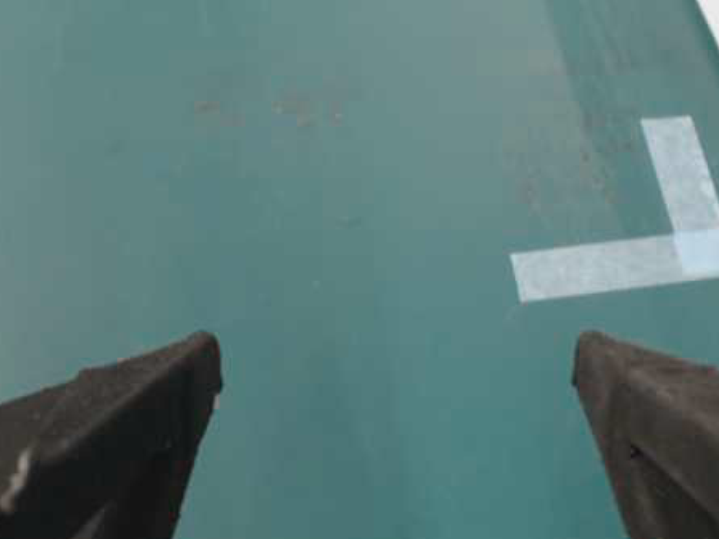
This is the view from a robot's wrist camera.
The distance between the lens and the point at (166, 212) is 33.4 centimetres.
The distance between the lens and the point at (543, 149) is 35.3 centimetres.
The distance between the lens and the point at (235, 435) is 29.2 centimetres.
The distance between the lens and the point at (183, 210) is 33.5 centimetres.
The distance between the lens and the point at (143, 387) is 12.2 centimetres.
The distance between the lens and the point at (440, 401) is 30.0 centimetres.
